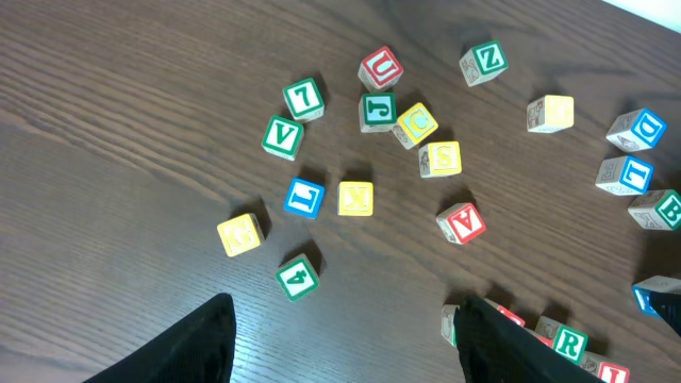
<question>quick q: the spot at pixel (413, 231) under 0.21 m from the cam? Yes or no?</question>
<answer>No.</answer>
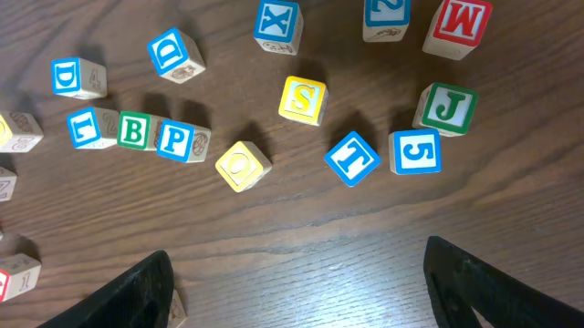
<question>quick q: the spot at pixel (438, 204) under 0.1 m from the cam? Yes or no?</question>
<answer>No.</answer>
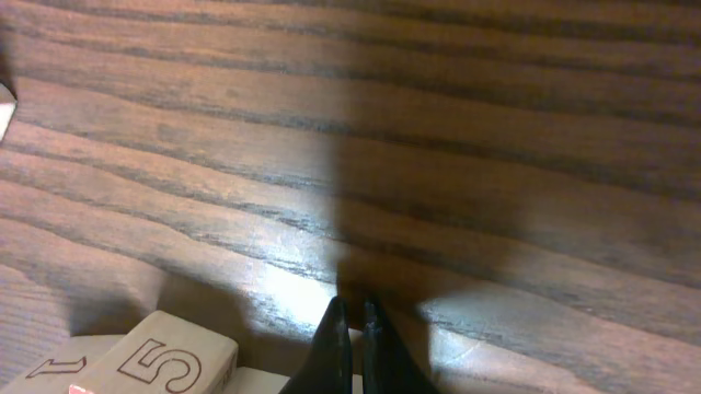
<question>quick q: the spot at pixel (549, 355) under 0.2 m from the cam? Yes or no?</question>
<answer>Yes.</answer>
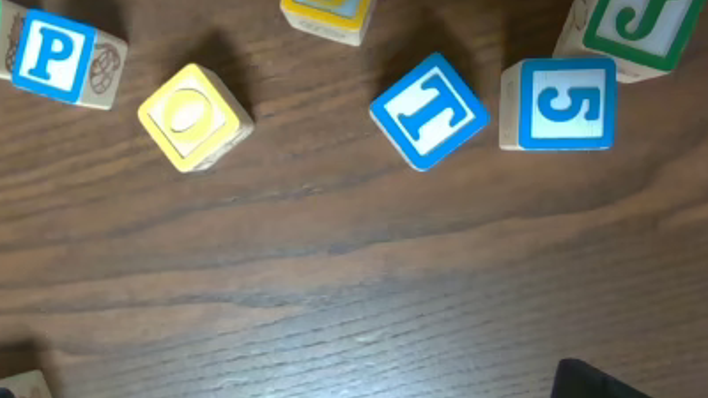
<question>quick q: the spot at pixel (287, 66) under 0.4 m from the cam? Yes or no?</question>
<answer>Yes.</answer>
